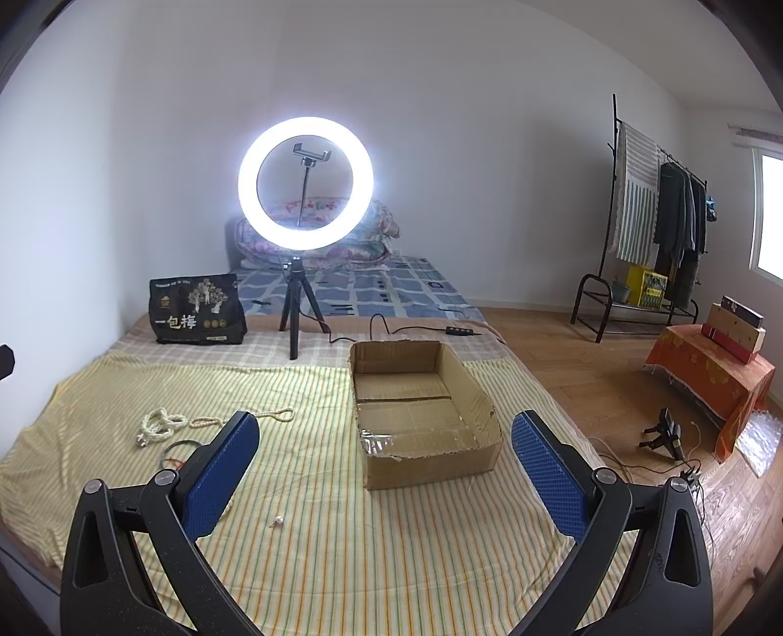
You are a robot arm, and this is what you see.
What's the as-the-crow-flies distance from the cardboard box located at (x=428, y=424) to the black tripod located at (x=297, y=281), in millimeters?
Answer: 377 millimetres
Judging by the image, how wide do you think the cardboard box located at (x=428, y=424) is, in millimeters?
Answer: 190 millimetres
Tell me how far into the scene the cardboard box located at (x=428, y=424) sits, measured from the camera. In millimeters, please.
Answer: 410 millimetres
